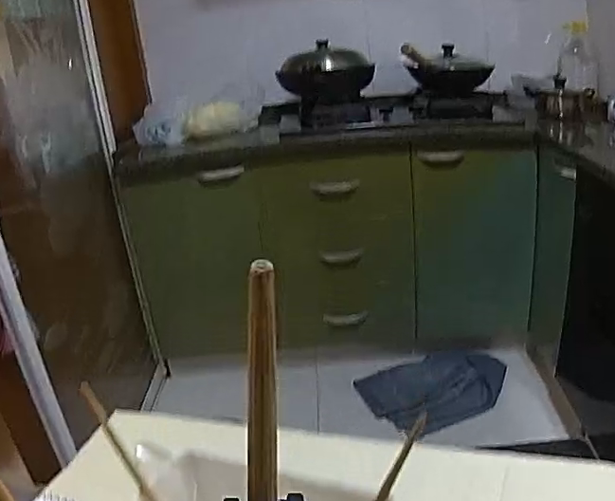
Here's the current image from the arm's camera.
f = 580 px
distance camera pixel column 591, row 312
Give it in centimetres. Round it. 138 centimetres
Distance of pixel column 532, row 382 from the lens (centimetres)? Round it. 181 centimetres
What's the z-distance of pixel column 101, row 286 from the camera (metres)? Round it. 1.58 metres
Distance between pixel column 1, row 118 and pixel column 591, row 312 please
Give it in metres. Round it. 1.47 metres
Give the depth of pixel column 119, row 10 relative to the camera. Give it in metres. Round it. 1.90 metres
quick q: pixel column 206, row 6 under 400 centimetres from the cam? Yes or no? yes
